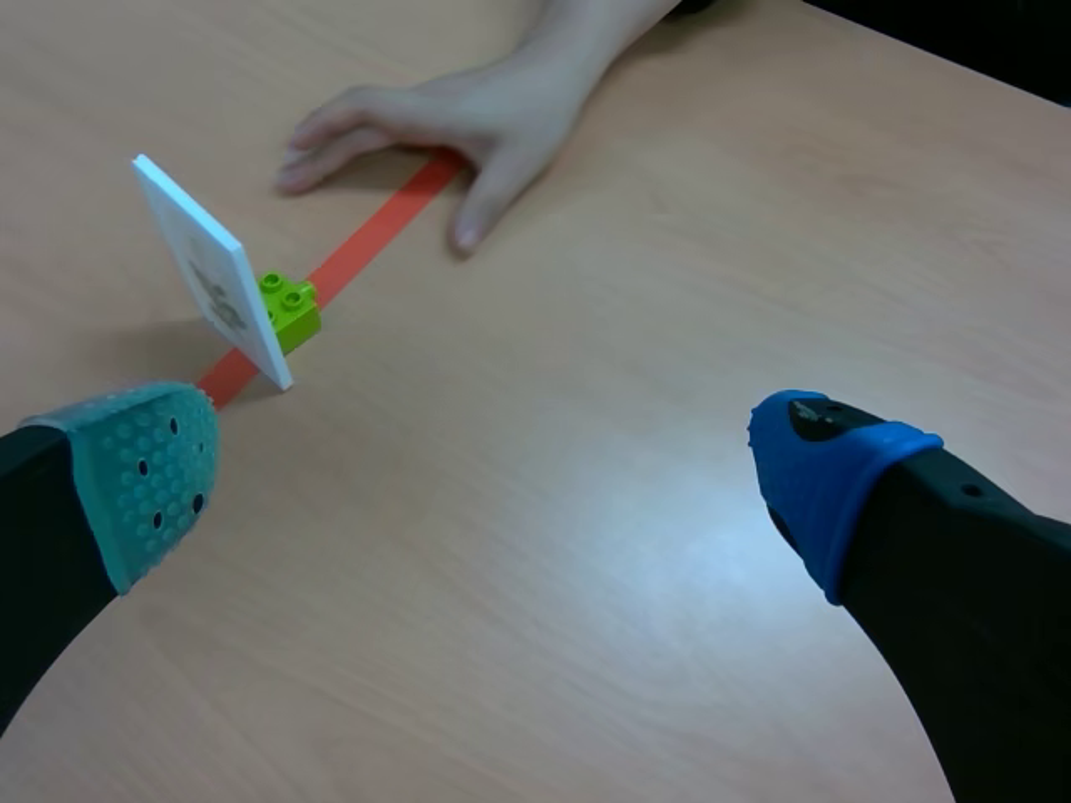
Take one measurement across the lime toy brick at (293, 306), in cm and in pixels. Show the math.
Real size ≈ 3.4 cm
Edge pixels: (283, 277), (305, 342)
Size in pixels = sqrt((305 - 283)^2 + (342 - 277)^2) = 69 px
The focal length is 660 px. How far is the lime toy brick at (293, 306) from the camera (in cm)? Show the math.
Distance = focal length * real size / size in pixels = 660 * 3.4 / 69 = 32.5 cm
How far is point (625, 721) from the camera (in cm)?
26.6
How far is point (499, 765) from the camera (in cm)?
25.4
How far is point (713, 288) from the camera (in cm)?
38.1
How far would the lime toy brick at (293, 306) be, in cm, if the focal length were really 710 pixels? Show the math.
Distance = focal length * real size / size in pixels = 710 * 3.4 / 69 = 35.0 cm
